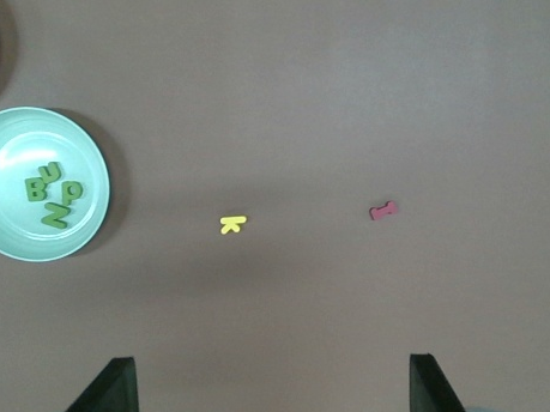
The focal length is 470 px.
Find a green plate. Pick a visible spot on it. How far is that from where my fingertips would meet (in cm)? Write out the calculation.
Where the fingertips would meet: pixel (274, 362), depth ~ 16.4 cm
Green plate: pixel (31, 182), depth ~ 60.4 cm
Ahead = object depth - fingertip depth = 60.4 - 16.4 = 44.0 cm
Right of the fingertips ~ -34.7 cm
Down from the fingertips ~ -7.4 cm
Total distance = sqrt(ahead**2 + right**2 + down**2) = sqrt(44.0**2 + (-34.7)**2 + (-7.4)**2) = 56.5 cm
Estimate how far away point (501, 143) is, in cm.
60.1
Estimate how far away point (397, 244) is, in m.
0.62
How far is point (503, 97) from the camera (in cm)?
59.2
